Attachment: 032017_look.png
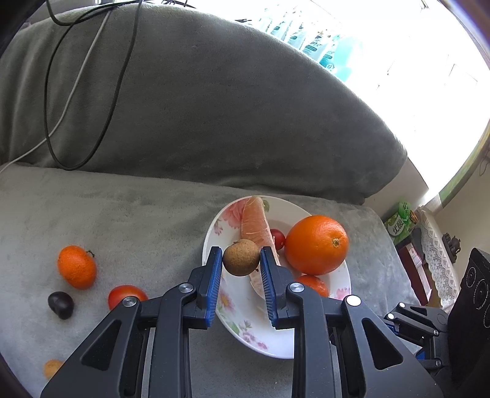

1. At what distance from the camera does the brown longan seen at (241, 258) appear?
11.7 cm
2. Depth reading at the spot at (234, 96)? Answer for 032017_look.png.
17.7 cm
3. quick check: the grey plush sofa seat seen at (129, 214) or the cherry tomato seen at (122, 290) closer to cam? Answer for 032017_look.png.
The cherry tomato
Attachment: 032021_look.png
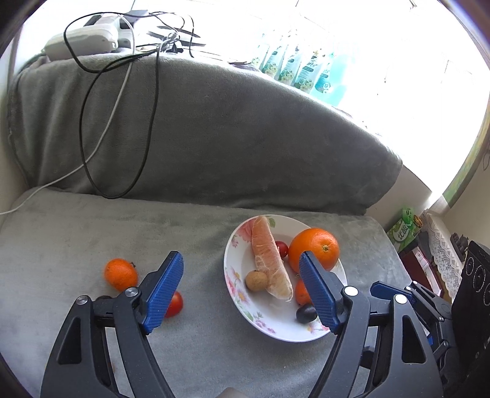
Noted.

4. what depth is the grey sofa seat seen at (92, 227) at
18.4 cm
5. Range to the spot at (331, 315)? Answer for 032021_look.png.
6.3 cm
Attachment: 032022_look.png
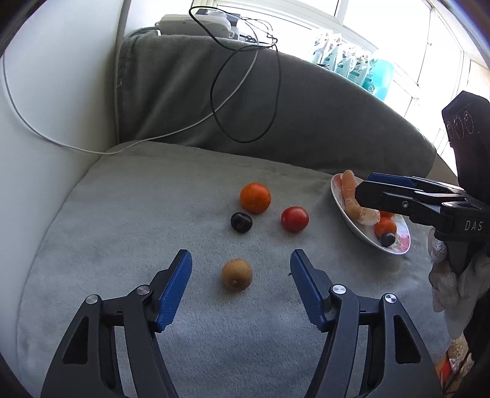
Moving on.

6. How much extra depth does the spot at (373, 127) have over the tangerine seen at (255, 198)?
9.0 cm
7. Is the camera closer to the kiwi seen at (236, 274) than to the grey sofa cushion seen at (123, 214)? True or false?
True
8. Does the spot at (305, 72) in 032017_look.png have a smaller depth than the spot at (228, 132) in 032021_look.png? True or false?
True
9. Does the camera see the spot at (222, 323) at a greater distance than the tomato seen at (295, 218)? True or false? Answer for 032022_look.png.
False
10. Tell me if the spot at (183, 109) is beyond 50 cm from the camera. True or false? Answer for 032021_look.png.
False
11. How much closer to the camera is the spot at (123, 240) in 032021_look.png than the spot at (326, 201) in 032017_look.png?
14.5 cm
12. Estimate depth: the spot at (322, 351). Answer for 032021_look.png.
16.5 cm
